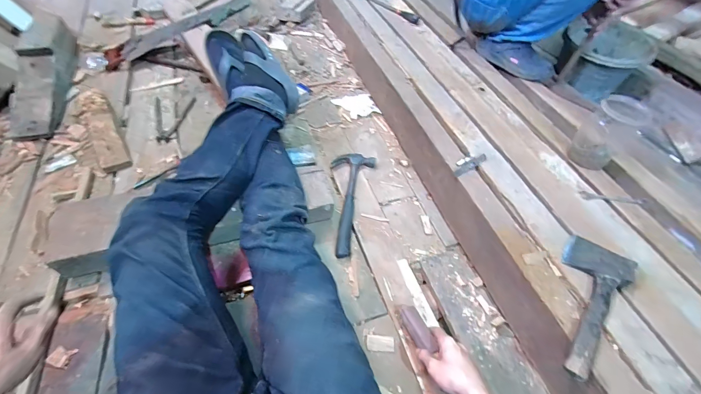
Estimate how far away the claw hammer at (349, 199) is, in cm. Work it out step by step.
Edges: (365, 156), (336, 257)
Real size across the line of sight: about 27.6 cm
Apparent size = sqrt((365 - 336)^2 + (257 - 156)^2) = 105 px
Focal length: about 310 px
Depth = focal length * real size / apparent size = 310 * 27.6 / 105 = 81.5 cm
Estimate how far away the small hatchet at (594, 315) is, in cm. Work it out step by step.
Edges: (619, 254), (566, 369)
Real size across the line of sight: about 22.2 cm
Apparent size = sqrt((619 - 566)^2 + (369 - 254)^2) = 127 px
Depth = focal length * real size / apparent size = 310 * 22.2 / 127 = 54.2 cm
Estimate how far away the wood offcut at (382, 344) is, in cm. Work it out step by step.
Edges: (365, 342), (394, 344)
Real size across the line of sight: about 5.7 cm
Apparent size = sqrt((394 - 365)^2 + (344 - 342)^2) = 29 px
Depth = focal length * real size / apparent size = 310 * 5.7 / 29 = 60.9 cm
